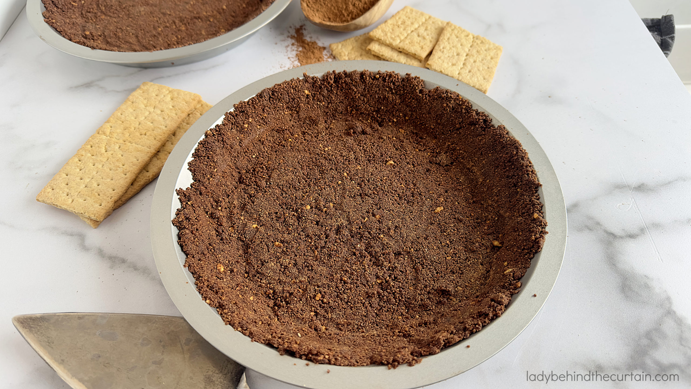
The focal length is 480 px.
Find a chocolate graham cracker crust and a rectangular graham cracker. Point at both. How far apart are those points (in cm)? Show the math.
Chocolate graham cracker crust: at (358, 217), depth ≈ 29.8 cm
Rectangular graham cracker: at (119, 151), depth ≈ 31.9 cm
Gap across the image ≈ 16.3 cm
Depth gap = 31.9 − 29.8 = 2.1 cm
Straight-line distance = √(gap across the image² + depth gap²) = √(16.3² + 2.1²) = 16.4 cm
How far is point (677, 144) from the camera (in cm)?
33.0
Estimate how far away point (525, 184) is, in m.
0.28
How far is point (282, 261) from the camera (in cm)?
28.1
